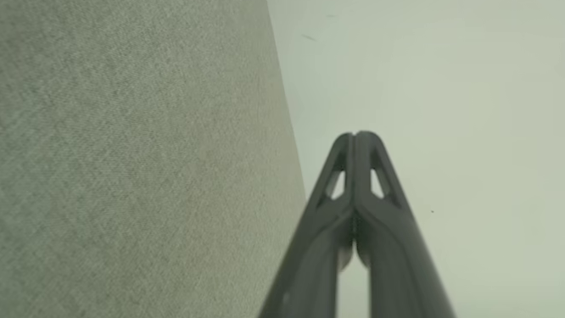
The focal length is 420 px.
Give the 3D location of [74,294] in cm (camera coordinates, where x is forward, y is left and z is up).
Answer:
(19.2, 8.8, -5.8)

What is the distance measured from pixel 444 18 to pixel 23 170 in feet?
1.704

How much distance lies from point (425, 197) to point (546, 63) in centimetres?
29.8

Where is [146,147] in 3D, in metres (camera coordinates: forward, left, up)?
(0.229, 0.070, 0.006)

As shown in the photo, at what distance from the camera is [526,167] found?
608 mm

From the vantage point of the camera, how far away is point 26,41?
0.161 meters

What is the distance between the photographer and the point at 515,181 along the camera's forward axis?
0.625 meters

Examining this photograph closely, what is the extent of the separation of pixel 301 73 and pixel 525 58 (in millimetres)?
330

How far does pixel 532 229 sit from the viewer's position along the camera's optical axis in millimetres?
661

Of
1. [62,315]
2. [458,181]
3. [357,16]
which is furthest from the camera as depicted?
[458,181]

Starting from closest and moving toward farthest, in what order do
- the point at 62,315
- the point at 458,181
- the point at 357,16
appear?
the point at 62,315 → the point at 357,16 → the point at 458,181

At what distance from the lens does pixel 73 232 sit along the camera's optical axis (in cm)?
18.9

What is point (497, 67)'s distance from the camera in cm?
55.2

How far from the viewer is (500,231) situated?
0.681 metres

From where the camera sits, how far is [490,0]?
0.499 metres

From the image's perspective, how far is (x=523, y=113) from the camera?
1.908 ft

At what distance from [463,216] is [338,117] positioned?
0.944ft

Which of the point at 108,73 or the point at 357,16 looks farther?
the point at 357,16

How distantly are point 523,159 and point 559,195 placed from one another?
0.097 m

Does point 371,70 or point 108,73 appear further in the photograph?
point 371,70

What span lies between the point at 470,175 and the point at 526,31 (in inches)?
9.70

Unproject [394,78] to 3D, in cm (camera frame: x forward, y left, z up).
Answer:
(59.6, -16.8, 12.2)

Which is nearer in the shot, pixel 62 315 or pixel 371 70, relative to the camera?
pixel 62 315
